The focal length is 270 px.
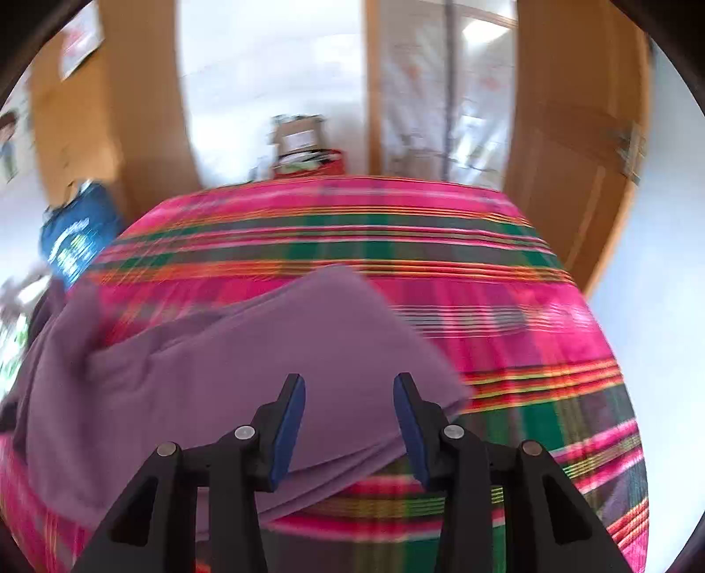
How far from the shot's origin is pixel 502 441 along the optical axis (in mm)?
138

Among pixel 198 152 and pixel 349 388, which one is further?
pixel 198 152

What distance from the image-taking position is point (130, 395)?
14.5cm

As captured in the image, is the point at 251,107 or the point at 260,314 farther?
the point at 251,107

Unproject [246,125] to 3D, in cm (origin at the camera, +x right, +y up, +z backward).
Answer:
(-52.1, 92.6, -105.7)

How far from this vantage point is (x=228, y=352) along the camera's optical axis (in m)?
0.172

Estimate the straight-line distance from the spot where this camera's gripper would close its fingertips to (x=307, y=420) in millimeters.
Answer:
37

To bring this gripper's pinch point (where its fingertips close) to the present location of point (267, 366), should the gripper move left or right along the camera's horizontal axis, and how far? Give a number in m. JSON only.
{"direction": "left", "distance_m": 0.054}

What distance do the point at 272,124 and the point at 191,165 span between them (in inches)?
20.33

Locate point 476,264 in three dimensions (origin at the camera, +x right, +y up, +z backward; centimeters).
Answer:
(13.5, 4.9, -26.4)

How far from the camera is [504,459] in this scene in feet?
0.208

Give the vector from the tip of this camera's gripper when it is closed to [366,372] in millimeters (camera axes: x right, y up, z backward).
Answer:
(9, -1, -29)

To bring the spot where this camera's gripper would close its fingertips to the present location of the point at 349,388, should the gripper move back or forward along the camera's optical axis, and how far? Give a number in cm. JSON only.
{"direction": "forward", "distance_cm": 2.3}

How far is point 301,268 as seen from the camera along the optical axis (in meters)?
0.266

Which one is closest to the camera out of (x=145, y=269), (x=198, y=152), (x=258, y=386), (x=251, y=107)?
(x=258, y=386)

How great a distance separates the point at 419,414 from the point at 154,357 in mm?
189

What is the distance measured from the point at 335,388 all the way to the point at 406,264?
159mm

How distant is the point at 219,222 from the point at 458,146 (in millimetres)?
1493

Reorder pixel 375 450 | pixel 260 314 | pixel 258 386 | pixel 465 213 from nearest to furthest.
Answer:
pixel 375 450 < pixel 258 386 < pixel 260 314 < pixel 465 213

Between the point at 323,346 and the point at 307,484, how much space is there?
87 millimetres

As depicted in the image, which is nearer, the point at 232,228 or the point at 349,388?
the point at 349,388

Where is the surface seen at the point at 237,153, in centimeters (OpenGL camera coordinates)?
(-59.2, 82.4, -116.4)

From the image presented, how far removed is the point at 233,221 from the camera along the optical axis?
0.359 metres

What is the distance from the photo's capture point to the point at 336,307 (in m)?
0.193

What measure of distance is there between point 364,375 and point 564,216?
3.560 ft

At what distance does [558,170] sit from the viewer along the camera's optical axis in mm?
737

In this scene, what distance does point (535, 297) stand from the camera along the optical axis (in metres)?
0.224
